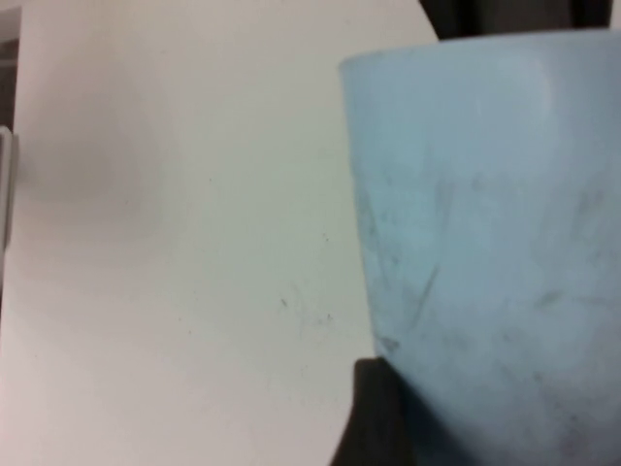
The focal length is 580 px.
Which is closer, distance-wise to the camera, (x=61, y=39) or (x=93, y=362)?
(x=93, y=362)

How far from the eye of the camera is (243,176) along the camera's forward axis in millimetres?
455

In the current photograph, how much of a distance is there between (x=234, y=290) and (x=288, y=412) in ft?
0.305

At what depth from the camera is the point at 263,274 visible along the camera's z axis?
0.407m

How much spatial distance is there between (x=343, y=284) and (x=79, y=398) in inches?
7.28

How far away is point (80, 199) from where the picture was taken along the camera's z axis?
18.24 inches

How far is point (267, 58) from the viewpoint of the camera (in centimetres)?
52.2

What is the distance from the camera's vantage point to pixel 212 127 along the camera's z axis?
1.594 ft

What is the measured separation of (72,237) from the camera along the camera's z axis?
44.5 centimetres

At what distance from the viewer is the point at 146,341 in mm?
391

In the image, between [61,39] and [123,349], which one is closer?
[123,349]

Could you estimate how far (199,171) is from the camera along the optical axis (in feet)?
1.521

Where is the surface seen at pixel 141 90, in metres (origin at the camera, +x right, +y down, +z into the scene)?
(-0.143, -0.132, 0.521)

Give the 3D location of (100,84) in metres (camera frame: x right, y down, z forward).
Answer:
(-0.182, -0.140, 0.532)

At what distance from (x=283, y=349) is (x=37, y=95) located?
343 millimetres

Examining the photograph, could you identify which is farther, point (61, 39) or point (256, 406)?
point (61, 39)

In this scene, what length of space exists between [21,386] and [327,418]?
1.154 feet

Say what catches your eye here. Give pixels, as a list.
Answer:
- cup (485,223)
